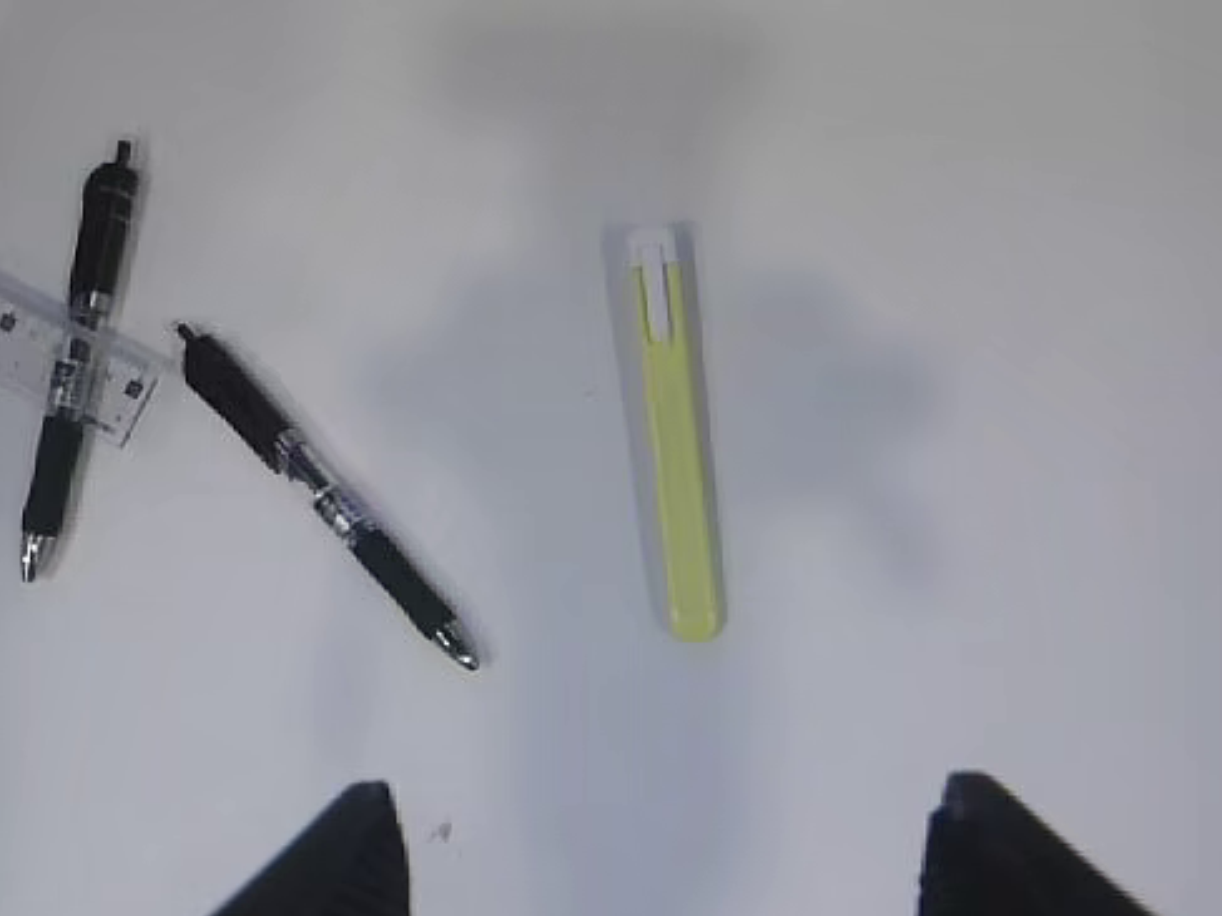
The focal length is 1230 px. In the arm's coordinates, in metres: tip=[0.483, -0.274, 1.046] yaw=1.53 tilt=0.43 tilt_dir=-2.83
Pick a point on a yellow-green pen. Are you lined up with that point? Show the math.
Yellow-green pen: at (653, 249)
Spot straight below the gripper: (767, 616)
Error right in the picture ≈ -0.036 m
Error up in the picture ≈ 0.113 m
Picture right, in the arm's axes = (cos(yaw), sin(yaw)) = (cos(1.53), sin(1.53)) = (0.041, 0.999)
Picture up, in the arm's axes = (-sin(yaw), cos(yaw)) = (-0.999, 0.041)
Move = error right * picture right + error up * picture up = -0.036 * (0.041, 0.999) + 0.113 * (-0.999, 0.041) = (-0.114, -0.031) m
Goal = tip + move = (0.483, -0.274) + (-0.114, -0.031) = (0.369, -0.305) m
Distance to move = sqrt((-0.114)^2 + (-0.031)^2) = 0.118 m
Lined up (within 0.02 m)? 0.118 >= 0.02, so no
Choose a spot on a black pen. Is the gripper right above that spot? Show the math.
Black pen: at (214, 375)
Spot straight below the gripper: (767, 616)
Error right in the picture ≈ -0.176 m
Error up in the picture ≈ 0.076 m
Picture right, in the arm's axes = (cos(yaw), sin(yaw)) = (cos(1.53), sin(1.53)) = (0.041, 0.999)
Picture up, in the arm's axes = (-sin(yaw), cos(yaw)) = (-0.999, 0.041)
Move = error right * picture right + error up * picture up = -0.176 * (0.041, 0.999) + 0.076 * (-0.999, 0.041) = (-0.083, -0.173) m
Goal = tip + move = (0.483, -0.274) + (-0.083, -0.173) = (0.400, -0.447) m
Distance to move = sqrt((-0.083)^2 + (-0.173)^2) = 0.192 m
Lined up (within 0.02 m)? 0.192 >= 0.02, so no
